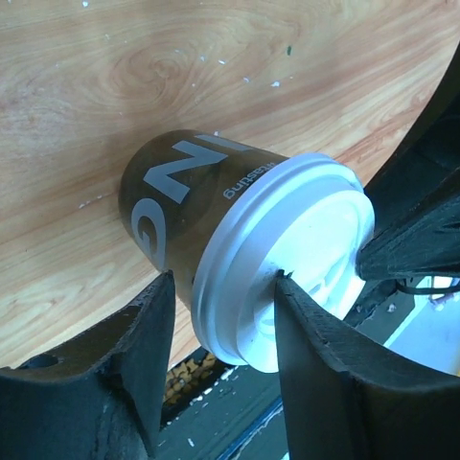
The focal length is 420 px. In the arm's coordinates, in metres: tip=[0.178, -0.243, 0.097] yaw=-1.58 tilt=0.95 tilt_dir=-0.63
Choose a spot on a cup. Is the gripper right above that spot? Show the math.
Cup: pixel (241, 213)
Where the gripper would land: (224, 282)
Error right in the image ~ 0.001 m
Error up in the image ~ 0.025 m
Image right, in the arm's axes = (cos(yaw), sin(yaw)) = (cos(-1.58), sin(-1.58)) = (-0.009, -1.000)
Image up, in the arm's axes = (-sin(yaw), cos(yaw)) = (1.000, -0.009)
Move = error right * image right + error up * image up = 0.001 * (-0.009, -1.000) + 0.025 * (1.000, -0.009) = (0.025, -0.001) m
New position = tip + move = (0.178, -0.243) + (0.025, -0.001) = (0.203, -0.244) m
Distance to move = sqrt(0.025**2 + (-0.001)**2) = 0.025 m
Lined up (within 0.02 m)? 0.025 >= 0.02, so no
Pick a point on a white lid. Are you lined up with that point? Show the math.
White lid: pixel (295, 227)
Where the gripper would land: (224, 282)
Error right in the image ~ 0.017 m
Error up in the image ~ 0.020 m
Image right, in the arm's axes = (cos(yaw), sin(yaw)) = (cos(-1.58), sin(-1.58)) = (-0.009, -1.000)
Image up, in the arm's axes = (-sin(yaw), cos(yaw)) = (1.000, -0.009)
Move = error right * image right + error up * image up = 0.017 * (-0.009, -1.000) + 0.020 * (1.000, -0.009) = (0.020, -0.017) m
New position = tip + move = (0.178, -0.243) + (0.020, -0.017) = (0.198, -0.260) m
Distance to move = sqrt(0.020**2 + (-0.017)**2) = 0.026 m
Lined up (within 0.02 m)? 0.026 >= 0.02, so no
